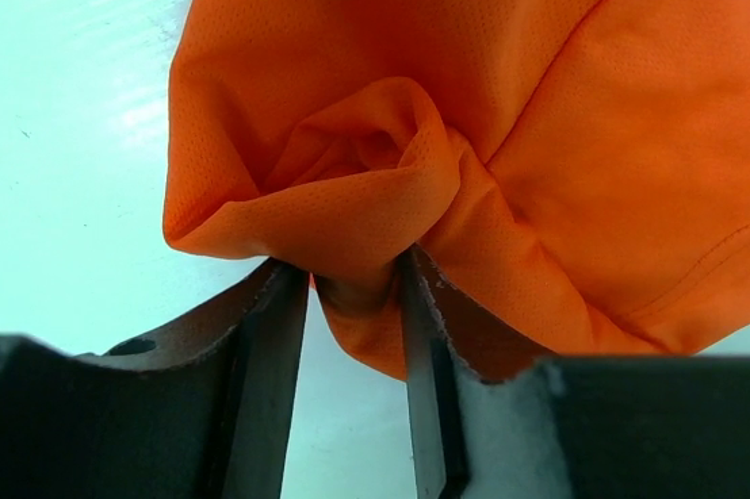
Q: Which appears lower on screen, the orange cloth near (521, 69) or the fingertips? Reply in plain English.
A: The fingertips are lower in the shot.
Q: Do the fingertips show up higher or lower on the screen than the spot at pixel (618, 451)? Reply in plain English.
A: The fingertips are higher in the picture.
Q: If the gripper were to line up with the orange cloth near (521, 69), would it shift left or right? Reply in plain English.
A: For alignment with the orange cloth, the direction of travel is right.
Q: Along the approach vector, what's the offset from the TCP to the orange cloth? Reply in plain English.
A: Along the tool axis, the orange cloth sits beyond the tool tip by 0.033m.
